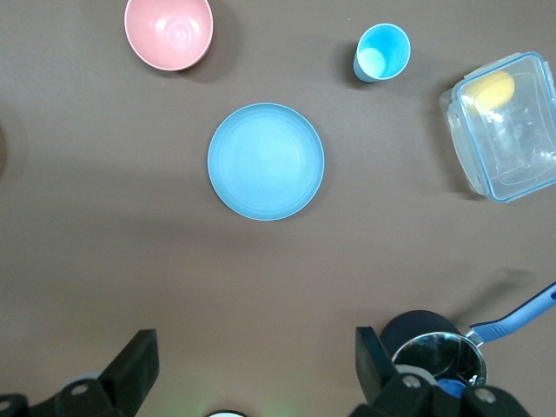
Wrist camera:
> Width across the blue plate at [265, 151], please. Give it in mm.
Just about 201 mm.
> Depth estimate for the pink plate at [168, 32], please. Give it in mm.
Approximately 548 mm.
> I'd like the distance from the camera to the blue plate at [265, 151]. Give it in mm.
Roughly 590 mm.
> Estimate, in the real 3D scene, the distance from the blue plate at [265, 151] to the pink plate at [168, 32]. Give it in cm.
That's roughly 24.9 cm.
